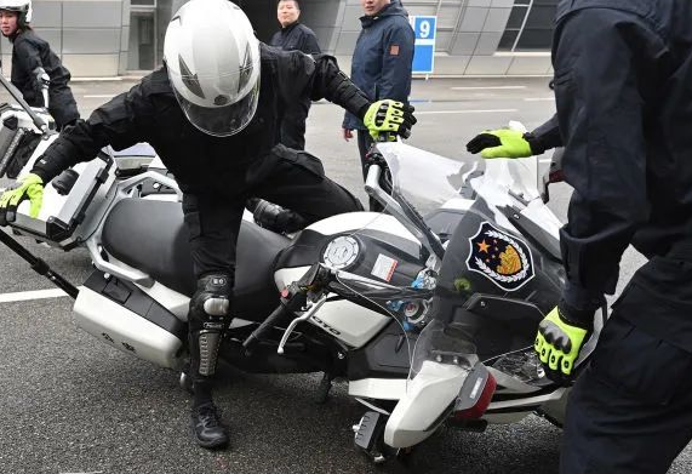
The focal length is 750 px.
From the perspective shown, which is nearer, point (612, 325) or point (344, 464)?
point (612, 325)

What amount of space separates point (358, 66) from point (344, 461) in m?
4.15

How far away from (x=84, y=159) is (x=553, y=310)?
2.03 m

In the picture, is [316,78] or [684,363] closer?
[684,363]

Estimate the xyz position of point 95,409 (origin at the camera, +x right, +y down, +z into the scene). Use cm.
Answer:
(-115, 79, 330)

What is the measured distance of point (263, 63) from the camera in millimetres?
3152

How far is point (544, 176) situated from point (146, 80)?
160 centimetres

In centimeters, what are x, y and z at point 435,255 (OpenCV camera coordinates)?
(29, 6, 254)

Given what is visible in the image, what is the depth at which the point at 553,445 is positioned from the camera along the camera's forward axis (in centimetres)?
323

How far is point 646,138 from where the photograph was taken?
1.97 meters

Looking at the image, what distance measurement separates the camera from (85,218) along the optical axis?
399cm

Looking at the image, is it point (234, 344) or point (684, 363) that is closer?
point (684, 363)

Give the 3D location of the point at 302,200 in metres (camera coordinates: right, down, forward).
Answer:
(-0.20, -0.16, 3.37)

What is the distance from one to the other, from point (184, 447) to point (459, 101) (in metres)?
15.3

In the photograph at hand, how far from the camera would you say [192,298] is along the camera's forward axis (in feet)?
10.3

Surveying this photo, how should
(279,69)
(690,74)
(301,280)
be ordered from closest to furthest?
(690,74)
(301,280)
(279,69)

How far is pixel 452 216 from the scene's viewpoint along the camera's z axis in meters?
2.55

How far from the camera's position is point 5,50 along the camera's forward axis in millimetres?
19149

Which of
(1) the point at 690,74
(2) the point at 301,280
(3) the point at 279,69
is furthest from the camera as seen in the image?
(3) the point at 279,69

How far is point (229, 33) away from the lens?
2727 mm

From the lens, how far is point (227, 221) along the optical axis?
314 cm

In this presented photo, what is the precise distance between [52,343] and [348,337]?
2014 mm

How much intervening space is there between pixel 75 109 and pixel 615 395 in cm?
586
